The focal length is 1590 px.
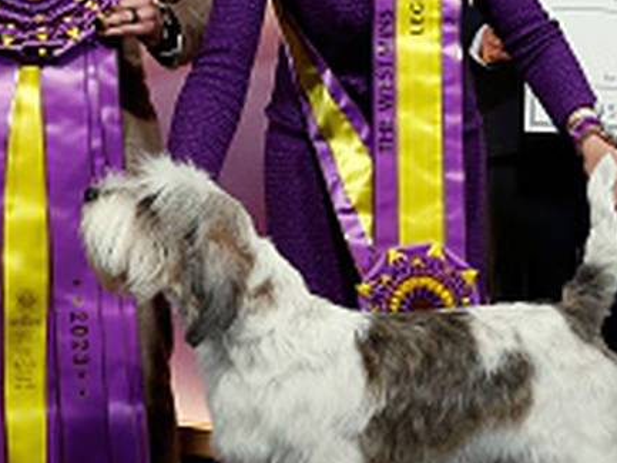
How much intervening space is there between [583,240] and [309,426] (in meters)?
1.12

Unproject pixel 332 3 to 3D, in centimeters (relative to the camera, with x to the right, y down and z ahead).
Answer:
(4, -38, 266)

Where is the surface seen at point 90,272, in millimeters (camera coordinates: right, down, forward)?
(-395, 75, 2889)

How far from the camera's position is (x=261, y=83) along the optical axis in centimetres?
410

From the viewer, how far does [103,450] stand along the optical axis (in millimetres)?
2877

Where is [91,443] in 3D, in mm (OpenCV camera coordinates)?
(-390, 383, 2875)

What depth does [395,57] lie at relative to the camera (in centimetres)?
268

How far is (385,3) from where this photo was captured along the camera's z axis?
266 cm

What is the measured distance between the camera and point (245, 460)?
2137 mm

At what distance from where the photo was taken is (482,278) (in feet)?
9.33

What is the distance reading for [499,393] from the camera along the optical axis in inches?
86.6

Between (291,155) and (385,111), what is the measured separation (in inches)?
7.3

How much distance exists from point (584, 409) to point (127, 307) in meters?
0.98

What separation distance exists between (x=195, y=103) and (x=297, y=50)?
27 centimetres

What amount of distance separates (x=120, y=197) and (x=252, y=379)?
30 centimetres

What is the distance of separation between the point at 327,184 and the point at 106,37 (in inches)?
20.5

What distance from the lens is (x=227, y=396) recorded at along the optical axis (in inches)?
84.2

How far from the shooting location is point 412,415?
7.08 feet
